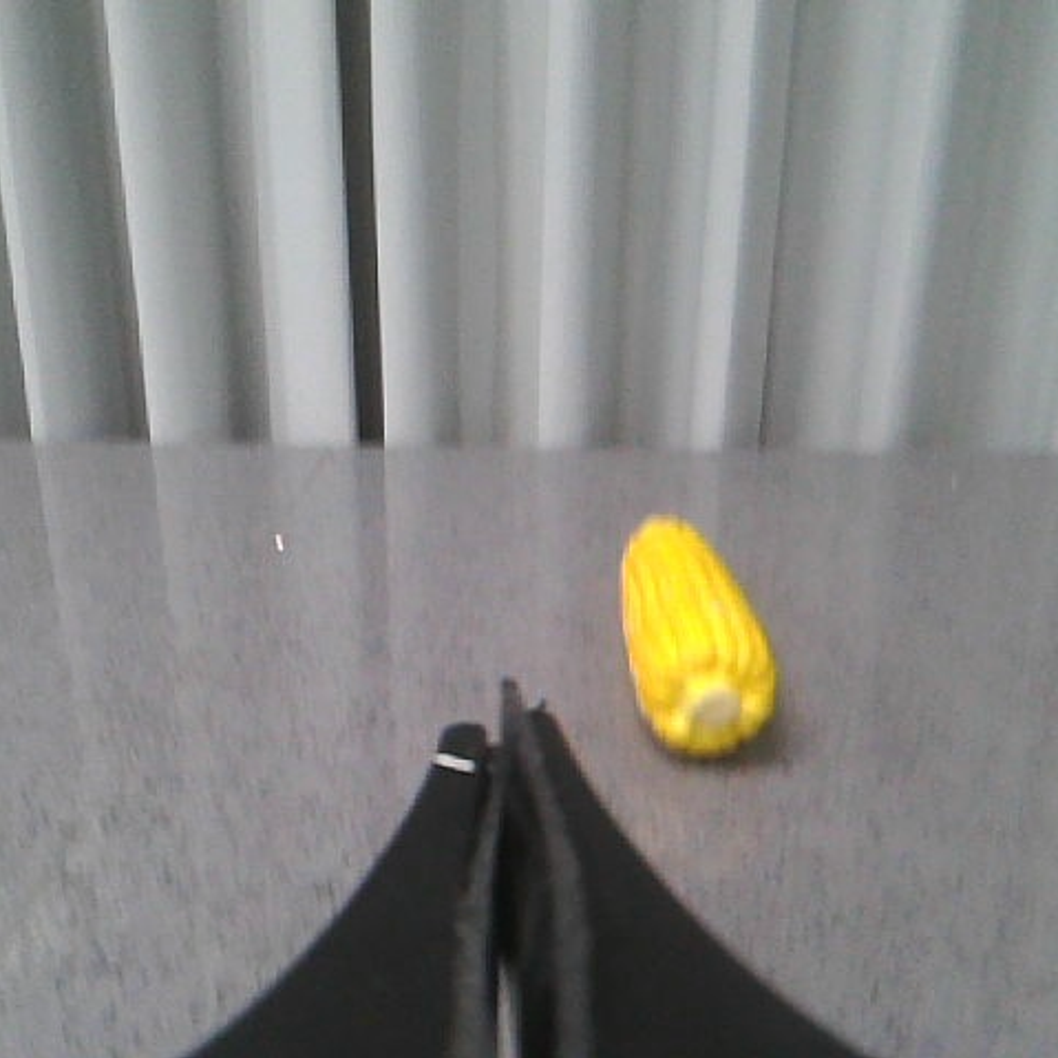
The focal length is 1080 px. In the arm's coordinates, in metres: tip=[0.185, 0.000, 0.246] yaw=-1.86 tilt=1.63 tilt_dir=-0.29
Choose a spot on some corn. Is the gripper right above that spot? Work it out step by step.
Corn: pixel (696, 641)
Spot straight below the gripper: below the picture
Offset right in the picture ≈ 0.064 m
Offset up in the picture ≈ 0.251 m
Picture right, in the arm's axes = (cos(yaw), sin(yaw)) = (cos(-1.86), sin(-1.86)) = (-0.285, -0.958)
Picture up, in the arm's axes = (-sin(yaw), cos(yaw)) = (0.958, -0.285)
Move = offset right * picture right + offset up * picture up = 0.064 * (-0.285, -0.958) + 0.251 * (0.958, -0.285) = (0.222, -0.133) m
Target = tip + move = (0.185, 0.000) + (0.222, -0.133) = (0.407, -0.133) m
Length of the move = sqrt(0.222^2 + (-0.133)^2) = 0.259 m
Lined up (within 0.02 m)? 0.259 >= 0.02, so no
